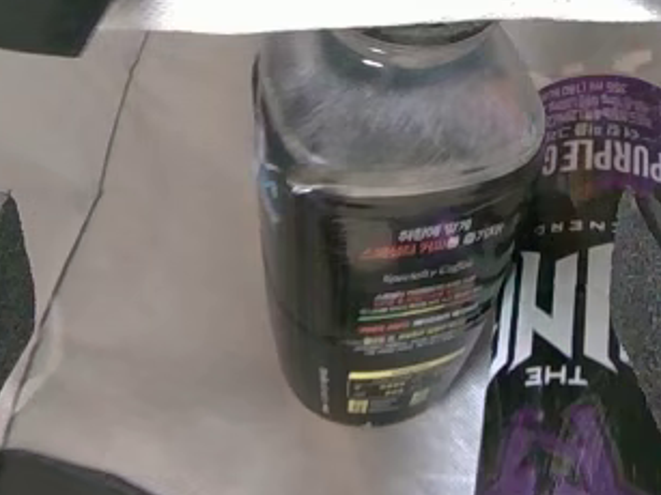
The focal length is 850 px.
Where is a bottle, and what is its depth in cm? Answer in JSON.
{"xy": [397, 132], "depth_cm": 17.8}
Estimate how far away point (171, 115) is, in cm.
32.0
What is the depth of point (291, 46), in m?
0.19
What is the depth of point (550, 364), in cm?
21.0
